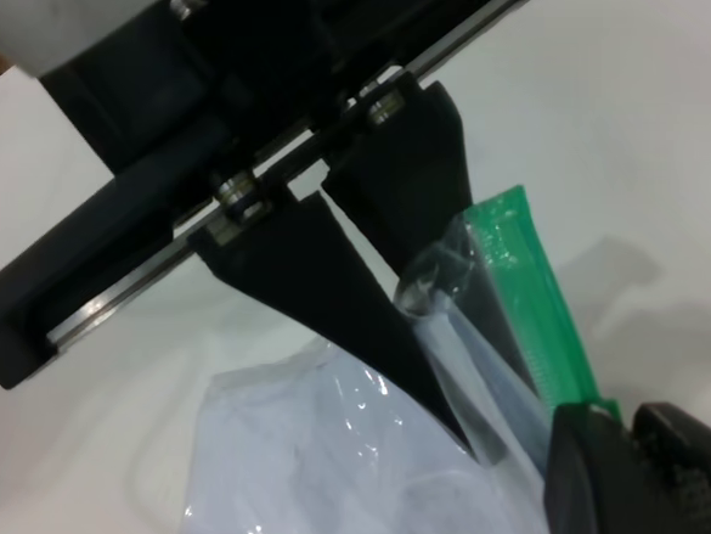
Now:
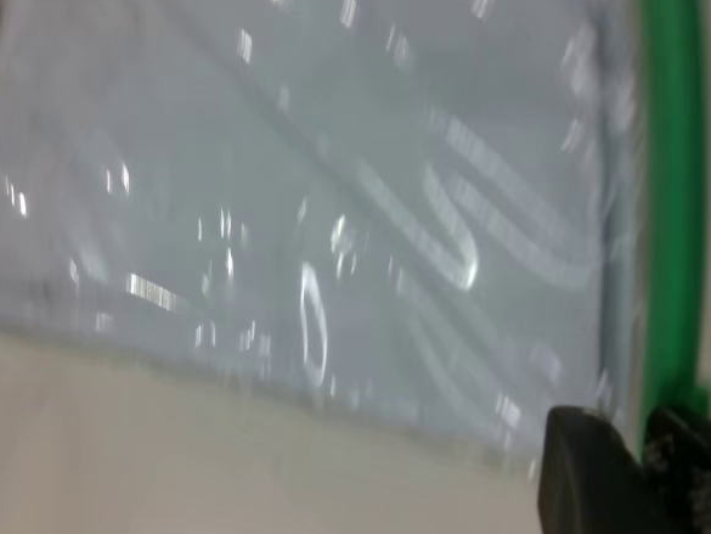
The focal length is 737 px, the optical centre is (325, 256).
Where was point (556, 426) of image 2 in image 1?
on the gripper
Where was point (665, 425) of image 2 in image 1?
on the gripper
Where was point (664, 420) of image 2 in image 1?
on the gripper
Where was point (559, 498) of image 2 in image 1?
on the gripper
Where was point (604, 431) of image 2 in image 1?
on the gripper
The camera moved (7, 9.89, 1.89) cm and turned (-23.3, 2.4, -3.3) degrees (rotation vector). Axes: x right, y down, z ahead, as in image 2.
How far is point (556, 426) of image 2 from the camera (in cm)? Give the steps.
Same point in image 1: it moves with the camera, so can't triangulate
Depth ≈ 11.9 cm
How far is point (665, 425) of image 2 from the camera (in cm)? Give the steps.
Same point in image 1: it moves with the camera, so can't triangulate
Depth ≈ 11.8 cm
